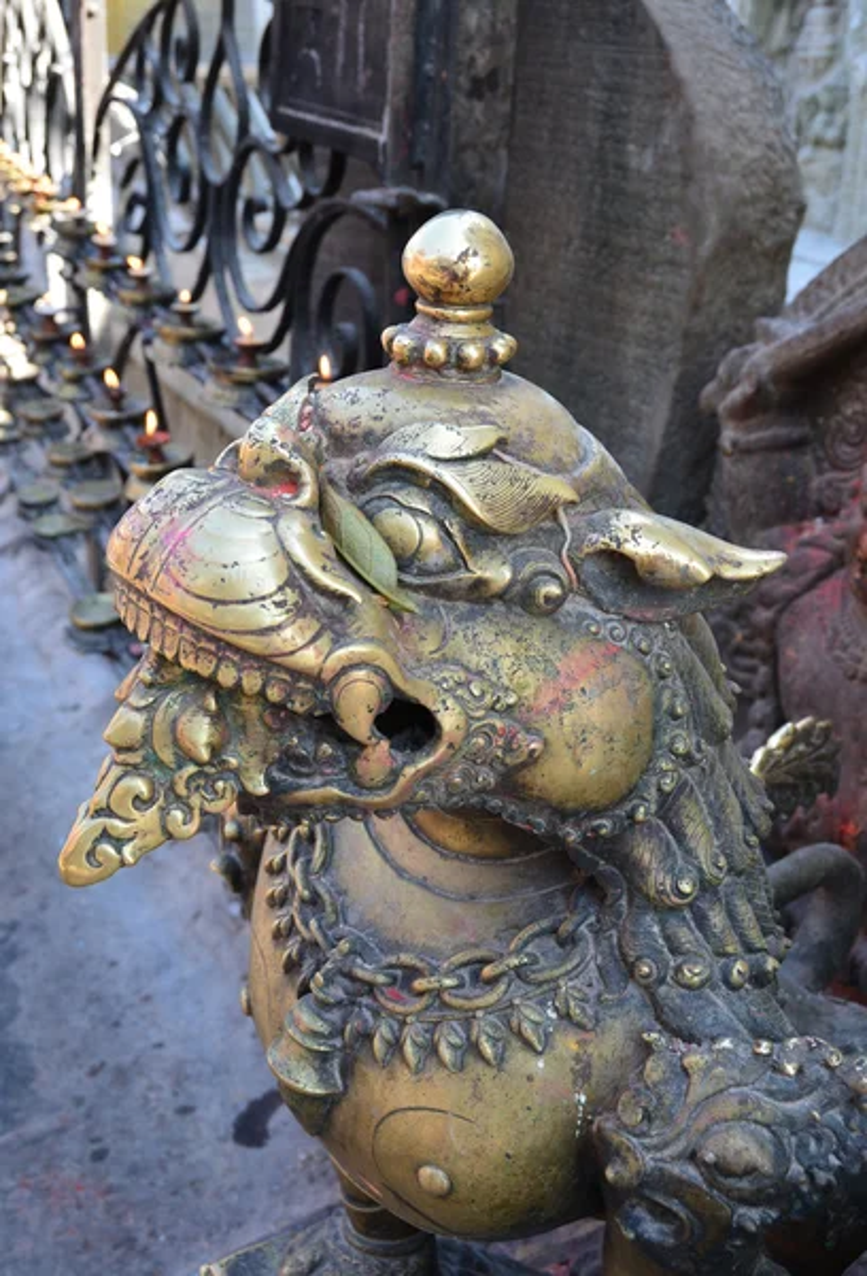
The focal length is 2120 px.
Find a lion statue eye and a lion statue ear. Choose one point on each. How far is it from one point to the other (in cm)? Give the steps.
Lion statue eye: at (417, 541), depth ~ 111.1 cm
Lion statue ear: at (659, 564), depth ~ 114.1 cm
Offset across the image ~ 13.0 cm
Depth offset = 114.1 - 111.1 = 3.0 cm
Straight-line distance = sqrt(offset across the image**2 + depth offset**2) = sqrt(13.0**2 + 3.0**2) = 13.3 cm
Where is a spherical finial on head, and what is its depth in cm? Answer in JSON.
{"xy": [457, 260], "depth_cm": 114.6}
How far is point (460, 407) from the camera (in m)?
1.148
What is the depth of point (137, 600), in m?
1.108
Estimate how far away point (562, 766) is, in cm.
115.0
